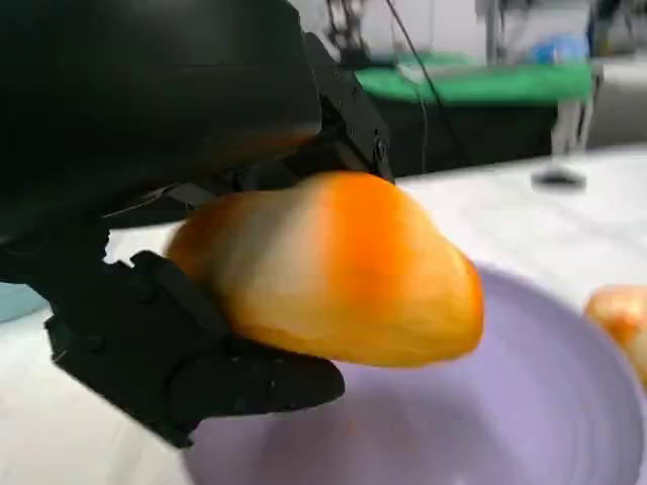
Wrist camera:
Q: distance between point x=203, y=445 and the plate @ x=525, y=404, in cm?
15 cm.

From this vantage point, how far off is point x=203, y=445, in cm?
17 cm.

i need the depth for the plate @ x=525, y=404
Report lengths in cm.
19 cm.

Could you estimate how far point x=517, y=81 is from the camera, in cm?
69 cm.

